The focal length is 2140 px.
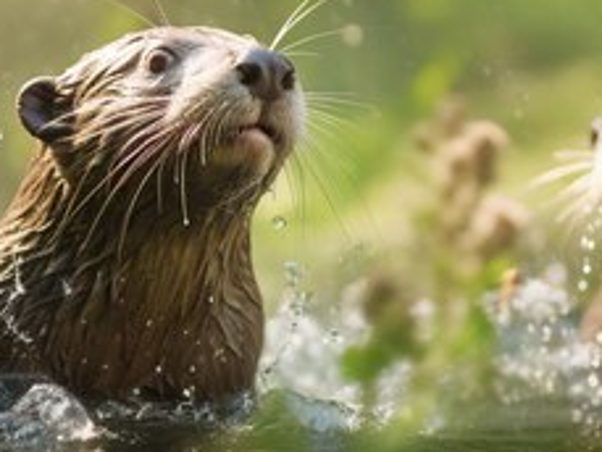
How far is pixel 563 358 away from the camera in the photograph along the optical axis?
18.3ft

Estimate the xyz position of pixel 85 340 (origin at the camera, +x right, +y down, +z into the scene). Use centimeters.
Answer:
(-48, 26, 479)

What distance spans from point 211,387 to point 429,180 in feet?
8.75

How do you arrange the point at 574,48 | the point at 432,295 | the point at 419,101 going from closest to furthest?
the point at 419,101 → the point at 432,295 → the point at 574,48

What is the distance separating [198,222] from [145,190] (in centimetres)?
14

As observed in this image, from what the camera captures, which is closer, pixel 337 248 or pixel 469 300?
pixel 469 300

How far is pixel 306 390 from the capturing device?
5700 mm

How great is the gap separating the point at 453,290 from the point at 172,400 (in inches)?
103

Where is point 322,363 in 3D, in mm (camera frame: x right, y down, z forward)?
(64, 422, 6546)

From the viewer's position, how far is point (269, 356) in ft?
22.8

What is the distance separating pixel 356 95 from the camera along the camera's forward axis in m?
9.44

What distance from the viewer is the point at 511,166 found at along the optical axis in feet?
28.0

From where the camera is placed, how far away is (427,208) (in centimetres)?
226

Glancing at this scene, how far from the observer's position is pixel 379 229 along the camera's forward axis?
8999 millimetres

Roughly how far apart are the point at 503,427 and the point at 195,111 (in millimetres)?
922

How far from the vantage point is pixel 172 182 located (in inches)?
185

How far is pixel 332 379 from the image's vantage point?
20.1 feet

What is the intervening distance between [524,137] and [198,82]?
4.48 m

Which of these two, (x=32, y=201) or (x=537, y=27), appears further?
(x=537, y=27)

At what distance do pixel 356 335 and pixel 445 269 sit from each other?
468 centimetres

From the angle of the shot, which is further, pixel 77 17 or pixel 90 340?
pixel 77 17

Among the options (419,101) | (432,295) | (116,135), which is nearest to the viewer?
(419,101)

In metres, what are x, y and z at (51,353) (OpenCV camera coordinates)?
(-0.56, 0.28, 4.76)
